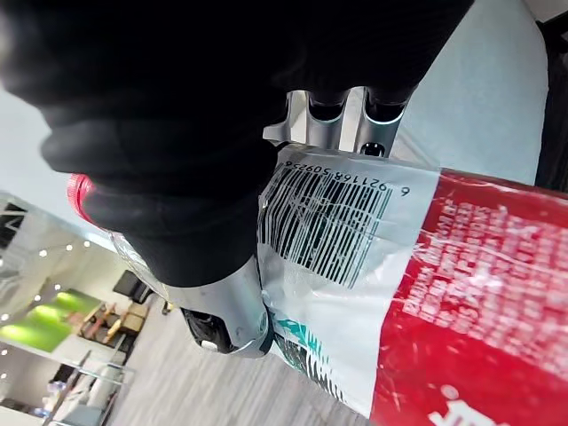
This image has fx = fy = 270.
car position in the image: no car in view
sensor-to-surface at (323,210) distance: 7.5 centimetres
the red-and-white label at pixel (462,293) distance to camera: 6.0 centimetres
